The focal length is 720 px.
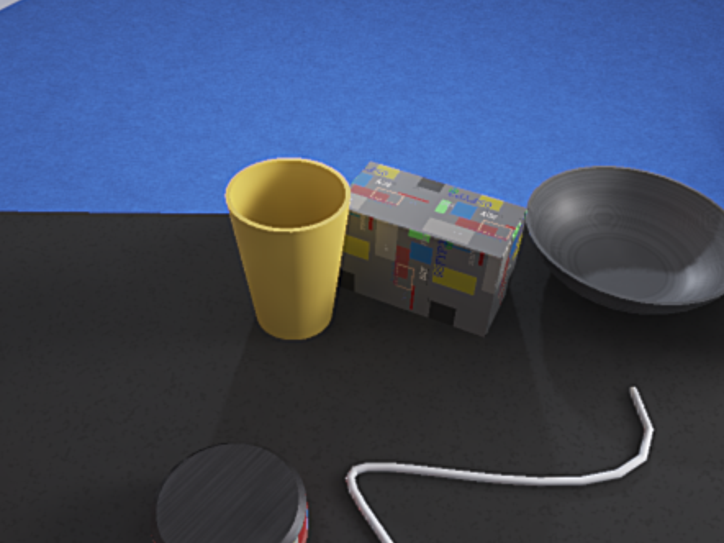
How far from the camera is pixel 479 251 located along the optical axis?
0.491 meters

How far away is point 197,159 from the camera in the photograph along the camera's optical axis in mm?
2243

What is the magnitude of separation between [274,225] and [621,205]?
1.024ft

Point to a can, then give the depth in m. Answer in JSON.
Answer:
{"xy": [230, 520], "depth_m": 0.383}

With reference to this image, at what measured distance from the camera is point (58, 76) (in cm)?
259.3

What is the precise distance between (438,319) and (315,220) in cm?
11.8

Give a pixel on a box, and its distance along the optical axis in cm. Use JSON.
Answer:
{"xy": [429, 246], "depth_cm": 50.7}

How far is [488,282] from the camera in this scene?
0.503 metres

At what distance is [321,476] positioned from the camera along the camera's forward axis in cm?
44.5

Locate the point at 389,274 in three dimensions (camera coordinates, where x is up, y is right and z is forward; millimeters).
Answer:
(-3, 20, 541)

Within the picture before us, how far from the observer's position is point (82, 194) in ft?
6.872

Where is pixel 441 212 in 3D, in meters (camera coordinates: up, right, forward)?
(0.042, 0.057, 0.522)

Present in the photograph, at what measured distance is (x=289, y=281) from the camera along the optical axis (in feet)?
1.581

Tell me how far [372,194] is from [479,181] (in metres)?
1.726

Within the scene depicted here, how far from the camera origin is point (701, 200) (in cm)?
60.6
